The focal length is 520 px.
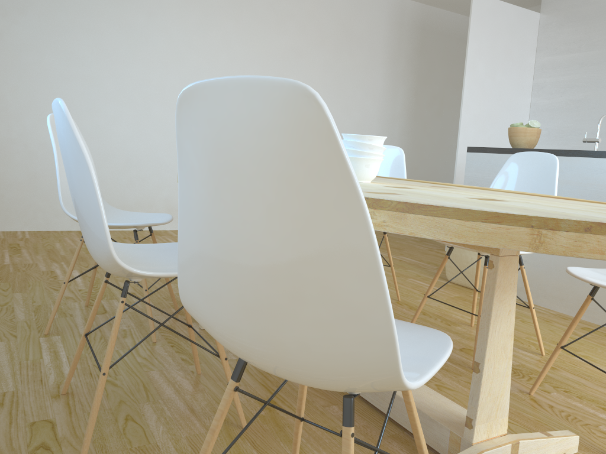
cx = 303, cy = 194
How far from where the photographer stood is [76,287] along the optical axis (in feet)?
9.25

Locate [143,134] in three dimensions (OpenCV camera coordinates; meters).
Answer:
(-1.45, -0.54, 4.75)

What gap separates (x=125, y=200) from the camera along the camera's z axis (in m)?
4.73

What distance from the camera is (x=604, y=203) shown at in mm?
1543

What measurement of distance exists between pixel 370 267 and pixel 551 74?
17.0 feet

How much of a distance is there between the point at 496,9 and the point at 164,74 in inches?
124

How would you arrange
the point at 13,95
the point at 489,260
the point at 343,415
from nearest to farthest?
the point at 343,415 → the point at 489,260 → the point at 13,95

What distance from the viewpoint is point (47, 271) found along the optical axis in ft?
10.2

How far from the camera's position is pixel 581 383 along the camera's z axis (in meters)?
2.04

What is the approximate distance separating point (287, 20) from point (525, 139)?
290 centimetres

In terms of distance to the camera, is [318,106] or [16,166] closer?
[318,106]

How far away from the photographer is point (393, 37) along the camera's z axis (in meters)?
6.06

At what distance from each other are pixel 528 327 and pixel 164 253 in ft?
6.55

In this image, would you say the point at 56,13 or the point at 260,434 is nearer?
the point at 260,434

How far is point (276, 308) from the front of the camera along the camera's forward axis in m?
0.76

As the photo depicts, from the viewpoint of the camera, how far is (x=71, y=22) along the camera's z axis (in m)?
4.36

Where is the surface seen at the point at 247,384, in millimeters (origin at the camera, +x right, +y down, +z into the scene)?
(-193, 658, 1805)

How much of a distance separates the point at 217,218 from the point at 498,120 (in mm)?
4845

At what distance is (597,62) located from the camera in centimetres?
474

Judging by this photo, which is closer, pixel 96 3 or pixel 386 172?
pixel 386 172

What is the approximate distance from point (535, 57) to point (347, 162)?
5.35 metres

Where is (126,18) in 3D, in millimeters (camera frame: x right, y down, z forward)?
(-1538, -1539, 4575)

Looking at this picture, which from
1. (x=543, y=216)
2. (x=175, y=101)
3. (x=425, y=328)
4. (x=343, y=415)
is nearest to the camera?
(x=343, y=415)
